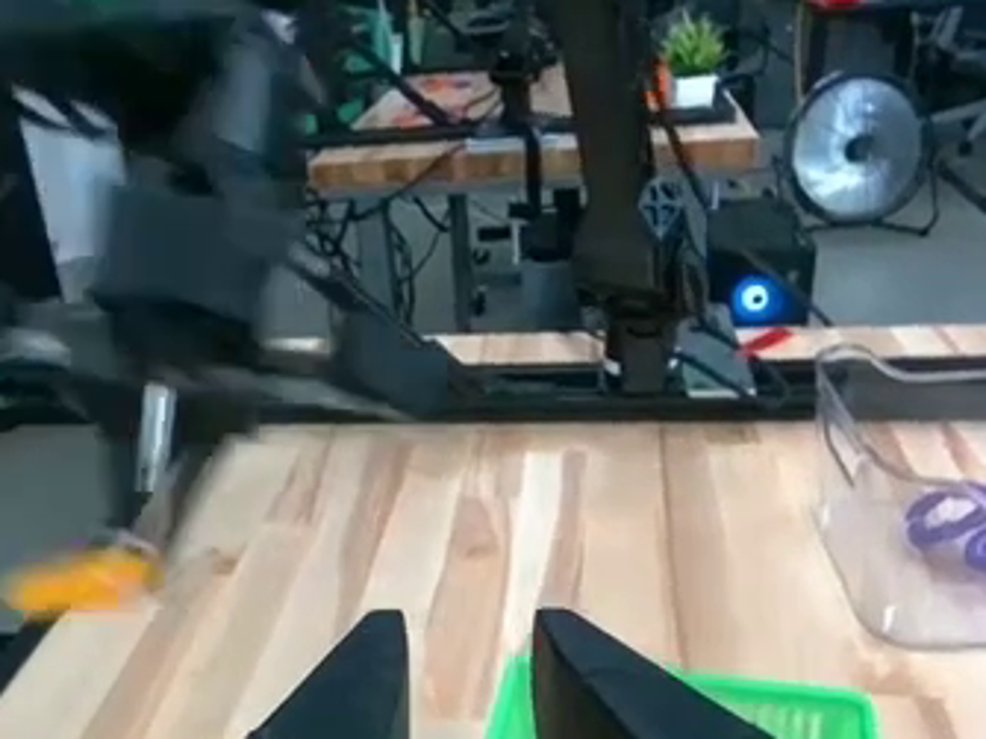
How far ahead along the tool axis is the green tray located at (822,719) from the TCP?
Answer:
About 0.246 meters along the axis.
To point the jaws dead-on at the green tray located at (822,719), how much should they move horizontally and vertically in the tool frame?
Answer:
Shift 0.168 meters right and 0.173 meters down.
